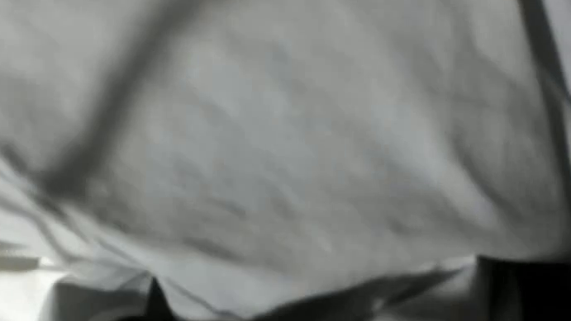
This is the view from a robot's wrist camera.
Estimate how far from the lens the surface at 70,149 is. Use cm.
13.7 centimetres from the camera.
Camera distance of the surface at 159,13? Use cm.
Roughly 14.2 centimetres.
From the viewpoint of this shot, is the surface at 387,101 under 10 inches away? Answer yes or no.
Yes.
